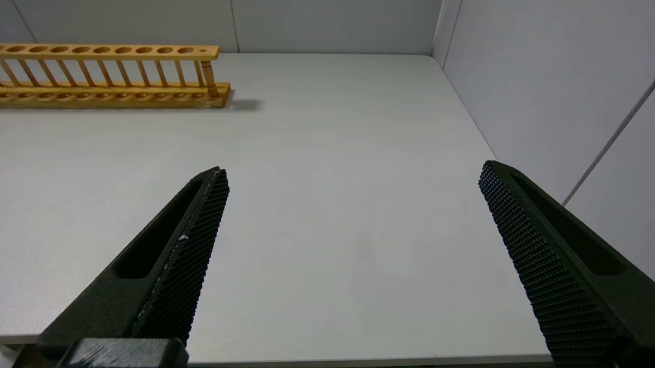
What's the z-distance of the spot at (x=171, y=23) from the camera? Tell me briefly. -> Approximately 699 mm.
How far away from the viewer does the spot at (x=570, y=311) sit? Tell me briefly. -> Close to 78 mm.
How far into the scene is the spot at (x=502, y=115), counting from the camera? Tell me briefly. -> 489 mm or so.
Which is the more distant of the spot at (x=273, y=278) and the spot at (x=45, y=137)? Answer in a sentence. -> That's the spot at (x=45, y=137).
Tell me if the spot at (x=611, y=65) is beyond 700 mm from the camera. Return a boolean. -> false
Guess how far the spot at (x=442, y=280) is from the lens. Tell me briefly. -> Around 315 mm.
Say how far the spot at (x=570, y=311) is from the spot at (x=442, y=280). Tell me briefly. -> About 250 mm.
